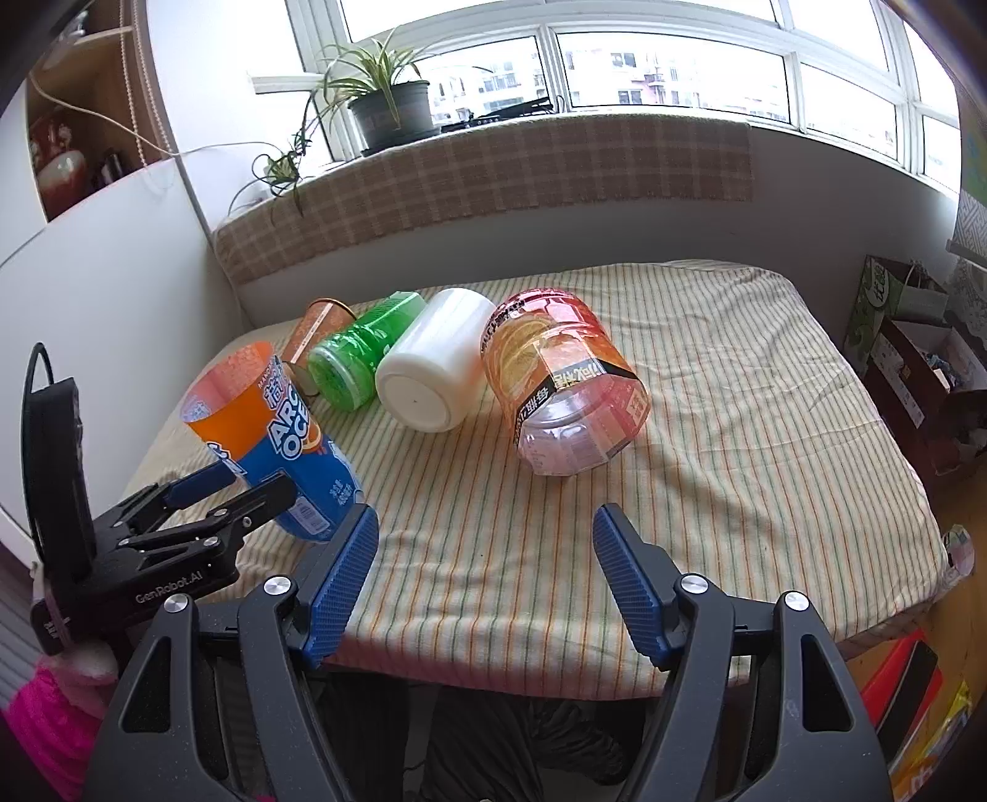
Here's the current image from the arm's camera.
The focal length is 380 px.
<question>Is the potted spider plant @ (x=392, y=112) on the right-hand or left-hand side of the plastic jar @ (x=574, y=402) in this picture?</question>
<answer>left</answer>
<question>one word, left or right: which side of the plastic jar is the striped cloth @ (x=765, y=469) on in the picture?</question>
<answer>right</answer>
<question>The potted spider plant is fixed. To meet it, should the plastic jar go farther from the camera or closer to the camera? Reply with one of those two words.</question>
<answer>farther</answer>
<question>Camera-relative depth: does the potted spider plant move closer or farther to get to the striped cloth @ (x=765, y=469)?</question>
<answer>closer</answer>
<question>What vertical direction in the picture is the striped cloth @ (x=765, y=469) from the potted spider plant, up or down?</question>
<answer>down</answer>
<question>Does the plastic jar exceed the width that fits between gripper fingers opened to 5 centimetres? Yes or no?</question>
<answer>yes</answer>
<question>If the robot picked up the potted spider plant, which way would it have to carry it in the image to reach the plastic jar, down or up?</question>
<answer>down</answer>
